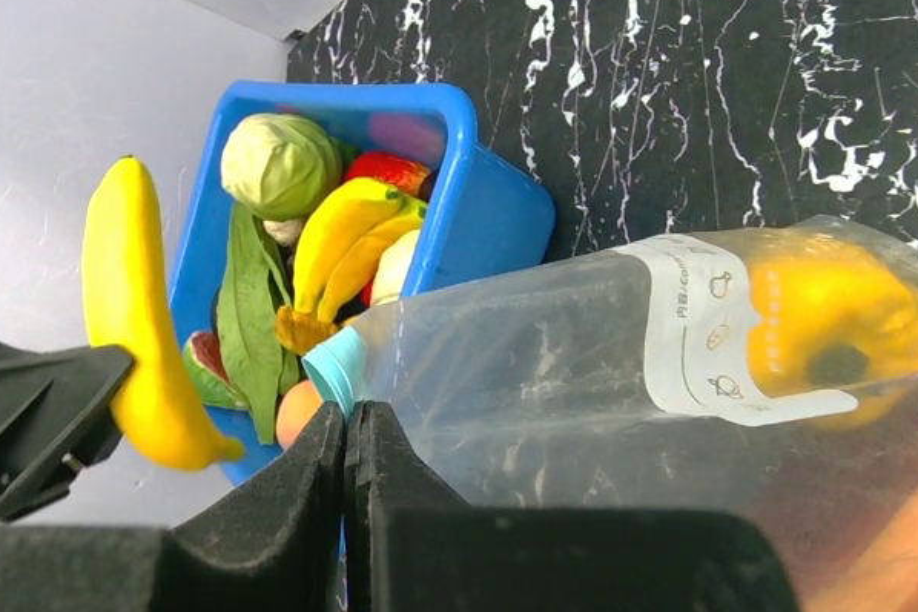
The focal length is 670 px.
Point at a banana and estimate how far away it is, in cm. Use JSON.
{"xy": [157, 408], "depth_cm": 28.8}
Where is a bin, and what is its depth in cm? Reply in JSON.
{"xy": [487, 229], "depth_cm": 40.0}
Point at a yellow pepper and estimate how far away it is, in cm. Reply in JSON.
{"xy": [857, 329], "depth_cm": 24.1}
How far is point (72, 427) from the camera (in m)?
0.28
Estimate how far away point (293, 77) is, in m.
0.82
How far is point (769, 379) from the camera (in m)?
0.22
